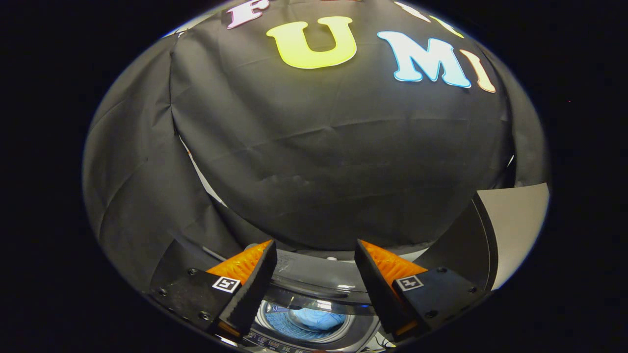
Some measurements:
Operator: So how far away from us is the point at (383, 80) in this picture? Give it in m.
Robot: 0.410 metres.
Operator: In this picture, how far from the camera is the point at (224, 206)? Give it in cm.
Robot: 65.9 centimetres.
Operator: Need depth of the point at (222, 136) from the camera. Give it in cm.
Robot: 51.8 centimetres.
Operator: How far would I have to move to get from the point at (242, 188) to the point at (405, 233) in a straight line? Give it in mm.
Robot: 924 millimetres.
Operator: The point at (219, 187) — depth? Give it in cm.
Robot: 62.9 centimetres.
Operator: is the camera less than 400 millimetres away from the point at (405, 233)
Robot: No.
